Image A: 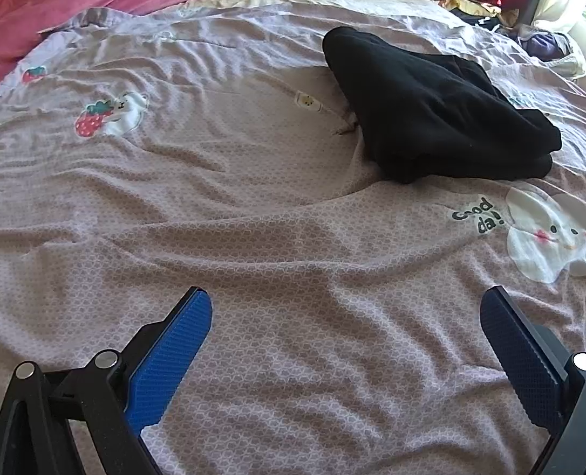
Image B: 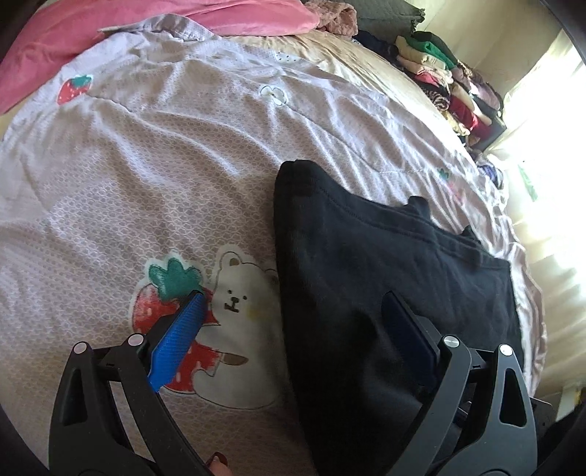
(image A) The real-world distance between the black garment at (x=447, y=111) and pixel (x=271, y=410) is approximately 240 mm.
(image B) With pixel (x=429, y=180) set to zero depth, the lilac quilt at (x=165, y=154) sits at -139 mm.
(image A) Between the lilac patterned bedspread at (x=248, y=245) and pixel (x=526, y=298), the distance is 187 mm.
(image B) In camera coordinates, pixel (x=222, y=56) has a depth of 233 mm.
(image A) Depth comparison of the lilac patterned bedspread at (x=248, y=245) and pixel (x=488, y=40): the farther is pixel (x=488, y=40).
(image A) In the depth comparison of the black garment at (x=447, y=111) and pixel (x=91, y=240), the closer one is pixel (x=91, y=240).
